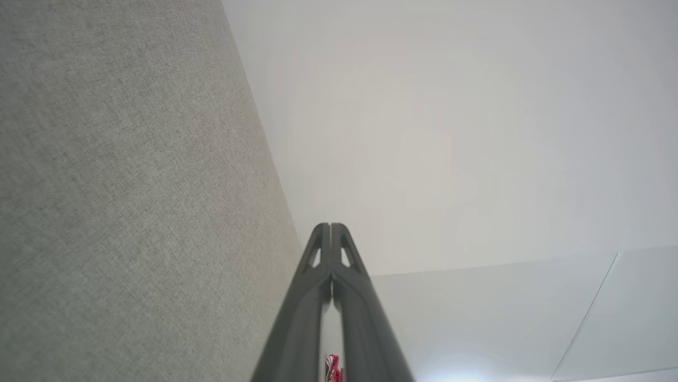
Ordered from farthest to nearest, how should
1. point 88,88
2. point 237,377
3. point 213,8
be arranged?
point 213,8 > point 237,377 > point 88,88

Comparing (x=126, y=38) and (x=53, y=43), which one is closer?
(x=53, y=43)

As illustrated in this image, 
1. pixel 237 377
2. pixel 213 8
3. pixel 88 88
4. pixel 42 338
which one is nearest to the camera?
pixel 42 338

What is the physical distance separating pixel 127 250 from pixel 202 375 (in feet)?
0.374

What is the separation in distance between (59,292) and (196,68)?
0.212 metres

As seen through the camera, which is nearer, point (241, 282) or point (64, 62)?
point (64, 62)

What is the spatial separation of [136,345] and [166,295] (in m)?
0.033

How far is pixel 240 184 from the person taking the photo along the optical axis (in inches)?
11.95

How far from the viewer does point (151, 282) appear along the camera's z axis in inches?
6.43

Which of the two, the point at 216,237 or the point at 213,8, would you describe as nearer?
the point at 216,237

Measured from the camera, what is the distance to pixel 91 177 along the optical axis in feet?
0.451

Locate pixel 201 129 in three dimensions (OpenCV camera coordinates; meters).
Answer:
(-0.123, -0.055, 0.242)

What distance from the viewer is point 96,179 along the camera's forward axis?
140 mm

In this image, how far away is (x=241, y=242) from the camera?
280 millimetres

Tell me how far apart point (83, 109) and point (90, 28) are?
51 millimetres

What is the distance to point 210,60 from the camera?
28.6 cm

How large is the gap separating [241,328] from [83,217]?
171mm

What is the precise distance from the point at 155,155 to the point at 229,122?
13.2cm

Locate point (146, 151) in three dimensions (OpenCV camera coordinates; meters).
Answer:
(-0.126, -0.026, 0.175)

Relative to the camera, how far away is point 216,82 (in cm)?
29.4

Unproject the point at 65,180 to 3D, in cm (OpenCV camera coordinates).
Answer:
(-13.3, -0.5, 12.5)

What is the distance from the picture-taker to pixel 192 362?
186mm

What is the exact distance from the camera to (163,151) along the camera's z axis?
19.0 centimetres
